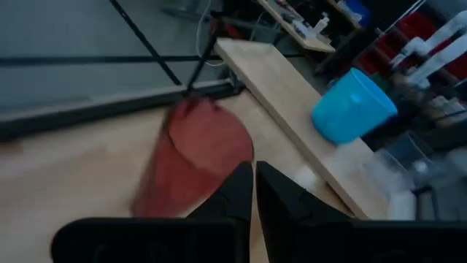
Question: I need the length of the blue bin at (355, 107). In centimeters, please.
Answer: The real-world length of the blue bin at (355, 107) comes to approximately 11.6 cm.

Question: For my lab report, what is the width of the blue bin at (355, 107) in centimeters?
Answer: Measured across, the blue bin at (355, 107) comes to 8.0 cm.

